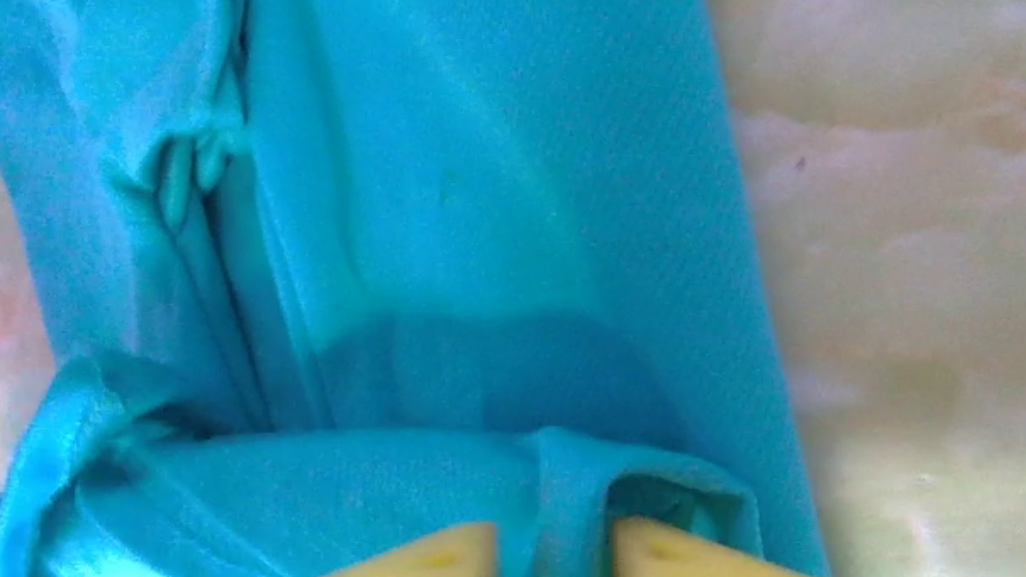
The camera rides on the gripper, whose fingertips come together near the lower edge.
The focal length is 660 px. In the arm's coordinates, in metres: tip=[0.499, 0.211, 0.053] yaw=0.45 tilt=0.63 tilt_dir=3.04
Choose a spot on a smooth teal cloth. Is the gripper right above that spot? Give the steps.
Smooth teal cloth: pixel (368, 162)
Where the gripper would land: (553, 550)
Error right in the picture ≈ -0.056 m
Error up in the picture ≈ 0.058 m
Picture right, in the arm's axes = (cos(yaw), sin(yaw)) = (cos(0.45), sin(0.45)) = (0.900, 0.435)
Picture up, in the arm's axes = (-sin(yaw), cos(yaw)) = (-0.435, 0.900)
Move = error right × picture right + error up × picture up = -0.056 × (0.900, 0.435) + 0.058 × (-0.435, 0.900) = (-0.076, 0.028) m
Goal = tip + move = (0.499, 0.211) + (-0.076, 0.028) = (0.423, 0.239) m
Length of the move = √((-0.076)² + 0.028²) = 0.081 m
Lined up (within 0.02 m)? 0.081 ≥ 0.02, so no
